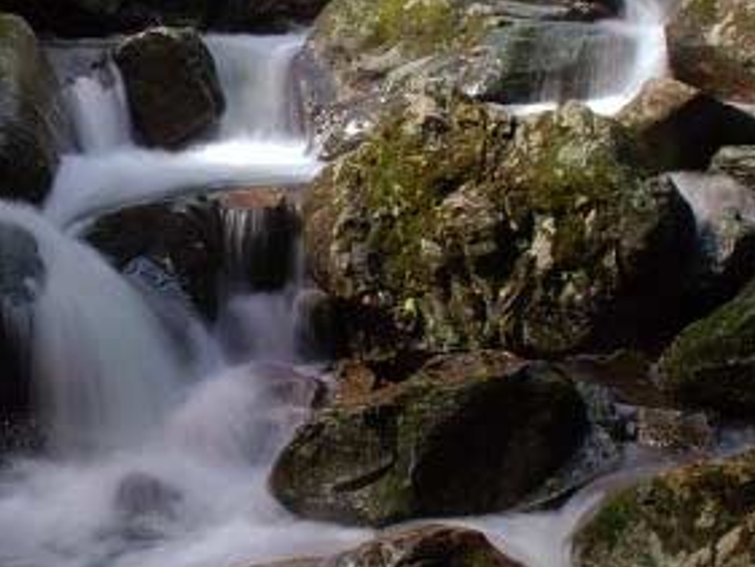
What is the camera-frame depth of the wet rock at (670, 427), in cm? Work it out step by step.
Edges: (634, 428), (716, 436)
Actual size across the line of sight: about 31.2 cm
Apparent size = sqrt((716 - 634)^2 + (436 - 428)^2) = 82 px
Focal length: about 1380 px
Depth = focal length * actual size / apparent size = 1380 * 31.2 / 82 = 525.1 cm
